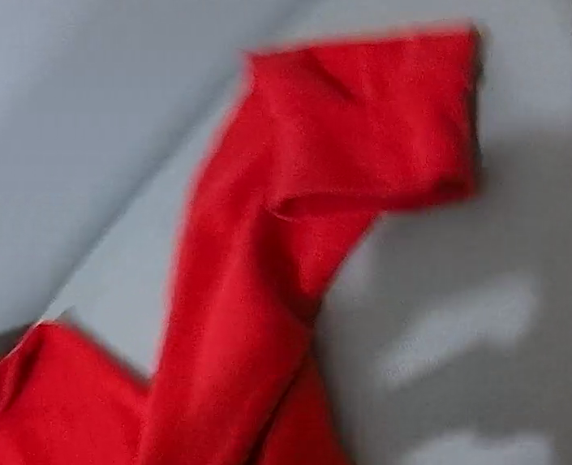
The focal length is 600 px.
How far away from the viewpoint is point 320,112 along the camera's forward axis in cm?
24.9

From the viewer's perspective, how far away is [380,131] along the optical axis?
0.237 m

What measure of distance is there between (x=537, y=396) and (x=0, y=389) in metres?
0.322

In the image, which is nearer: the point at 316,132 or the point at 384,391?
the point at 384,391

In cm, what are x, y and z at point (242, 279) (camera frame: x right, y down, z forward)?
(-1.7, 1.8, 23.9)

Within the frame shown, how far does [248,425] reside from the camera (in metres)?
0.207

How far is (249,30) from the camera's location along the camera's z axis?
1.192 ft

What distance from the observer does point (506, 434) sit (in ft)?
0.542

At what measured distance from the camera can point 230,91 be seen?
364 millimetres

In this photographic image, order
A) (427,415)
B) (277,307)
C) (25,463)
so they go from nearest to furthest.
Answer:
(427,415)
(277,307)
(25,463)

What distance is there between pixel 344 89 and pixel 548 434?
163mm

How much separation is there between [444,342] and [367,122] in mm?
93

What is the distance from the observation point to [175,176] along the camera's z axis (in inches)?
13.78

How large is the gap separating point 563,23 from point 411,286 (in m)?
0.132

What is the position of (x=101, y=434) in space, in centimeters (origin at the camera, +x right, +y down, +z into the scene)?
(-9.2, 9.9, 28.2)

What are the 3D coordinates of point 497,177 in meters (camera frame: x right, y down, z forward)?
(0.077, -0.023, 0.213)

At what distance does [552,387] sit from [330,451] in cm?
7.9

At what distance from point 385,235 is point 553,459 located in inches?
4.21

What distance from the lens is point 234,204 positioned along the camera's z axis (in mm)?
278

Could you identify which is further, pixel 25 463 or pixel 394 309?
pixel 25 463

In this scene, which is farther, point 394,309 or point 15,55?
point 15,55

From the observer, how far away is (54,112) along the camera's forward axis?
0.369 metres

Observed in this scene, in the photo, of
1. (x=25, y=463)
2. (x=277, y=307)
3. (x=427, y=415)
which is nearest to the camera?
(x=427, y=415)
